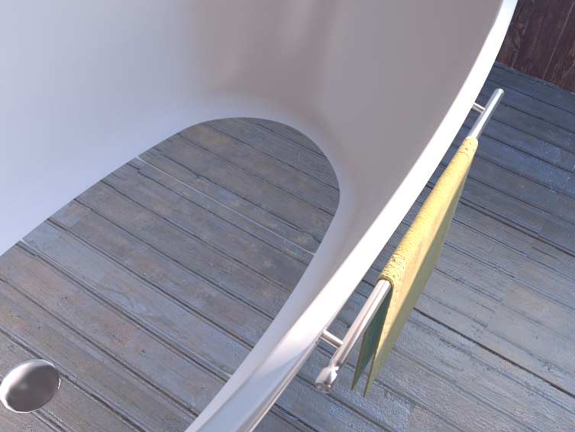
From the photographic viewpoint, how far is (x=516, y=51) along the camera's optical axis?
2.25 m

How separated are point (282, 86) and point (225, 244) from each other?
23.3 inches

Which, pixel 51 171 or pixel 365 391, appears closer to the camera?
pixel 365 391

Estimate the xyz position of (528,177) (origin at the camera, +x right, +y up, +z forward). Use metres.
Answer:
(0.69, 0.11, 1.93)

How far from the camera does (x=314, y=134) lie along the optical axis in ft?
6.57

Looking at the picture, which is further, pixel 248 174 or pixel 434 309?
pixel 248 174

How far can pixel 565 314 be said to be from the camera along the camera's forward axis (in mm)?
1627

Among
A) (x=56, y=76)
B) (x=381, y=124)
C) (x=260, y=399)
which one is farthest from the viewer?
(x=381, y=124)

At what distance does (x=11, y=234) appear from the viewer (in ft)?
5.57

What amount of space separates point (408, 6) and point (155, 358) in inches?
43.6

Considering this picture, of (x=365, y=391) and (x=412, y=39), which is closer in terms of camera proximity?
(x=365, y=391)

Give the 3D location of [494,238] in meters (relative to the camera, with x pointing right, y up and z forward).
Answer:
(0.54, -0.06, 1.77)

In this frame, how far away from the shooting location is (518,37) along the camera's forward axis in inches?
87.1

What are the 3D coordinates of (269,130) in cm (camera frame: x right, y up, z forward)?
(-5, 25, 201)

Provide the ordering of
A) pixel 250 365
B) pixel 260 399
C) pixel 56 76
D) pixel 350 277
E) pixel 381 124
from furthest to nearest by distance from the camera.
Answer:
pixel 381 124 → pixel 56 76 → pixel 250 365 → pixel 350 277 → pixel 260 399

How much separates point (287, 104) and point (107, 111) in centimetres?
53

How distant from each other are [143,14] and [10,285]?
0.80 meters

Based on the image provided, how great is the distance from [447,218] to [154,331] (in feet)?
2.35

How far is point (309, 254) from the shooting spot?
67.4 inches

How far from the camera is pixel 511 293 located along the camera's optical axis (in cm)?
166

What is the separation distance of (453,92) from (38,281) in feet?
3.43

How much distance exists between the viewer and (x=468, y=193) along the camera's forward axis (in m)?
1.88

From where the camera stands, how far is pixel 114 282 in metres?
1.63
